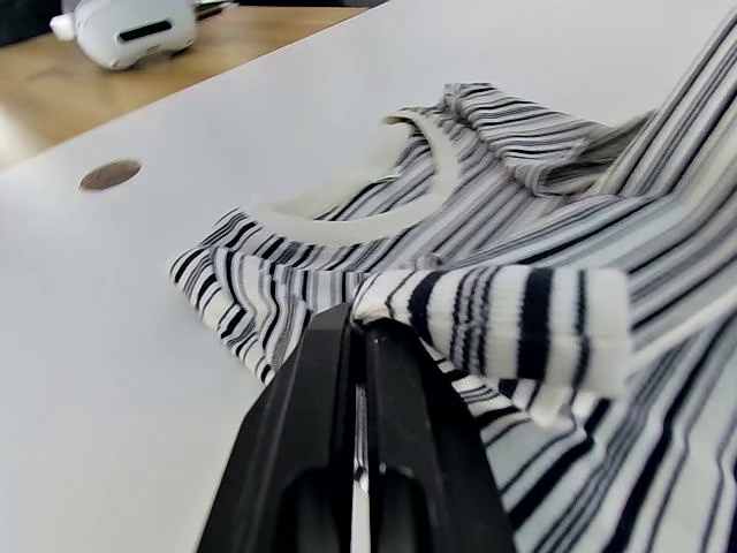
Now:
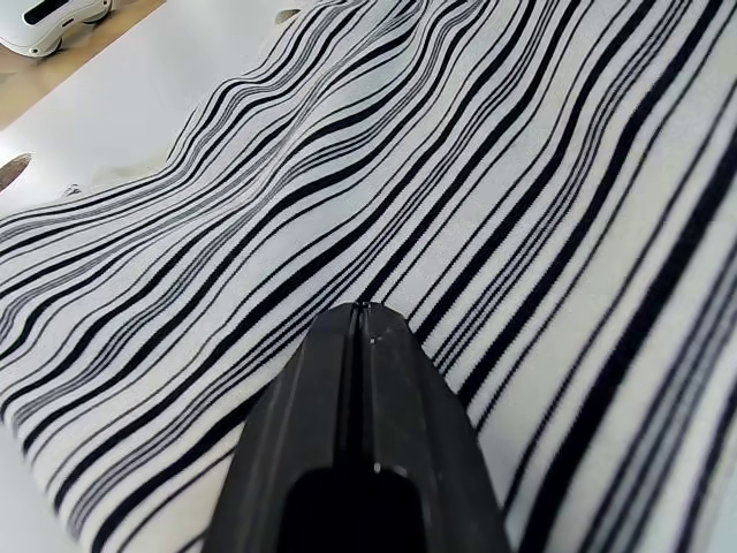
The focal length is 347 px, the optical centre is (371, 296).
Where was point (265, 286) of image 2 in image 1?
hidden
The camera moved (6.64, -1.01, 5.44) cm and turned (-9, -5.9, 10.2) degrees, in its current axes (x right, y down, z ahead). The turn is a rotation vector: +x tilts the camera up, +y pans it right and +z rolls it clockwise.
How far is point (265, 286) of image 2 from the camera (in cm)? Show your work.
In image 1: hidden, so can't triangulate
Depth by eye ≈ 11.0 cm
